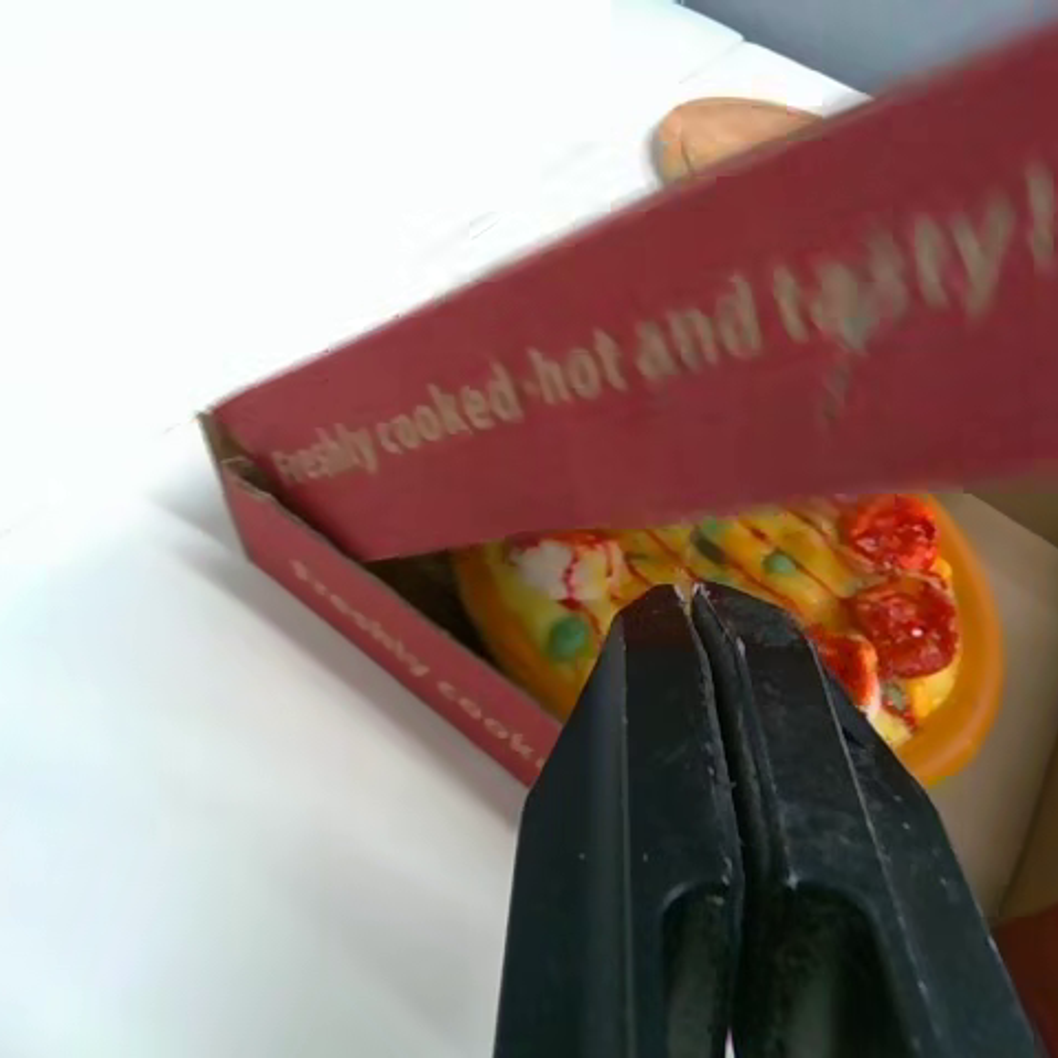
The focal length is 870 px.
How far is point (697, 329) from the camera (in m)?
0.114
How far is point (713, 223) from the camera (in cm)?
10.3
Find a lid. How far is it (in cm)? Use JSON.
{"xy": [898, 298], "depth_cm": 9.6}
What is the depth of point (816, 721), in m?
0.068
